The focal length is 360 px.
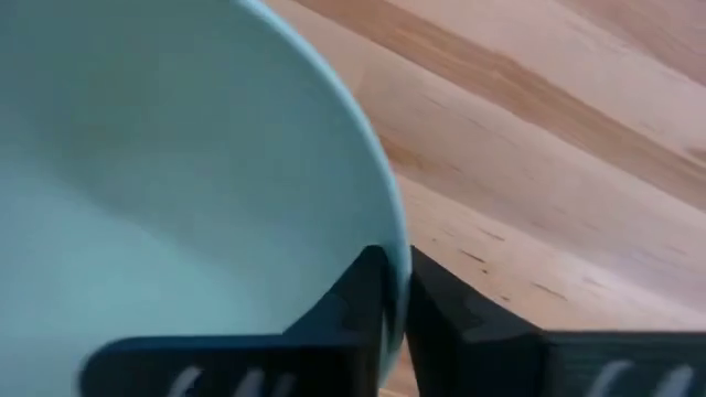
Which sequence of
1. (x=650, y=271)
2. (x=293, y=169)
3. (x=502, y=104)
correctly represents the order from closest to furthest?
(x=293, y=169) → (x=502, y=104) → (x=650, y=271)

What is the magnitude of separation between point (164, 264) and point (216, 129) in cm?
6.6

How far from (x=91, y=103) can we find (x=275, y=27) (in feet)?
0.28

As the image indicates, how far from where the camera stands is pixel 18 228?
0.14 meters

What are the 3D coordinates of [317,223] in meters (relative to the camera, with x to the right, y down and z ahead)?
(-0.015, 0.008, 0.124)

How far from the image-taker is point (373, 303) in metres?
0.07

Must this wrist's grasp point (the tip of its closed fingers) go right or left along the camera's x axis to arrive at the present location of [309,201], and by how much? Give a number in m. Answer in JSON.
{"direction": "left", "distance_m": 0.028}

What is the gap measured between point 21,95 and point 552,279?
0.23 metres

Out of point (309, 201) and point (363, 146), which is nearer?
point (363, 146)

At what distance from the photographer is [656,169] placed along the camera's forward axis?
0.16 metres

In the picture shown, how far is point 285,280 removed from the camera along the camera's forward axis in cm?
13.9

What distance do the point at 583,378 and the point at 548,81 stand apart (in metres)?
0.14

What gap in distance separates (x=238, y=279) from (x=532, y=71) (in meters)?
0.15

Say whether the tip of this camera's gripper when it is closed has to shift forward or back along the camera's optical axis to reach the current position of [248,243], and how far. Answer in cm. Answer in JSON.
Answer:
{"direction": "forward", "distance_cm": 3.5}

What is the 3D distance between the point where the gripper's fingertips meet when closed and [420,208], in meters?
0.06

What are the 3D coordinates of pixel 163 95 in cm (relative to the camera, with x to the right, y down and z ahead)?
(-6.8, -3.6, 12.4)

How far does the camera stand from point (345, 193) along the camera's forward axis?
11.0cm

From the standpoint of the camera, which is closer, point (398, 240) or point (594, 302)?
point (398, 240)

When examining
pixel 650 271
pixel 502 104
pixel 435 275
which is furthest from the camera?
pixel 650 271

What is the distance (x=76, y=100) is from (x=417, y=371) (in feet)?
0.48

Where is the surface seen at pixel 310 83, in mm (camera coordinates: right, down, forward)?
(-14, -32, 100)

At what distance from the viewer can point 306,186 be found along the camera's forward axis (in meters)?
0.12

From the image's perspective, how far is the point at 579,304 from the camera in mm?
180

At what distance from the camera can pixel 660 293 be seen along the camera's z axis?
17.9cm

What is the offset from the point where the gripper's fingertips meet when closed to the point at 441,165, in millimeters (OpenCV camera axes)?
(26, -33, 50)

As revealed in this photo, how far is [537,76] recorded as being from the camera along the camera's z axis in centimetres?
15.0

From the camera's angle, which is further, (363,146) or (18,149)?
(18,149)
